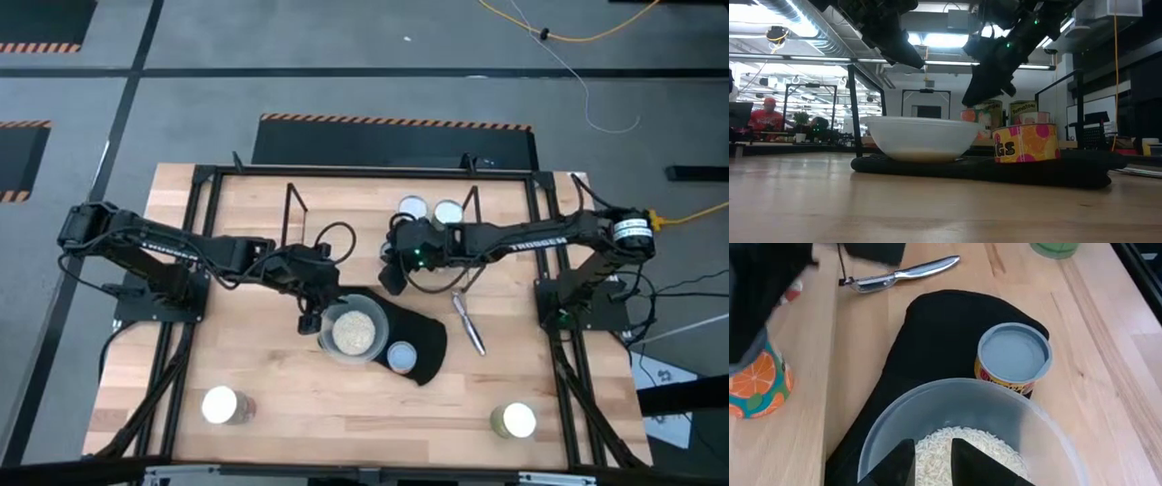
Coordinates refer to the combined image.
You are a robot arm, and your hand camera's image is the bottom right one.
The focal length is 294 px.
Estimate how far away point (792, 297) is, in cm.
29.9
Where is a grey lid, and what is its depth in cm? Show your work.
Location: (1013, 357)
Edge pixels: (977, 352), (1051, 352)
Apparent size = 1051 - 977 = 74 px
Real size ≈ 6.5 cm
Depth = focal length × real size / apparent size = 294 × 6.5 / 74 = 25.8 cm
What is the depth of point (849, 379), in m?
0.31
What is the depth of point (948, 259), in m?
0.39
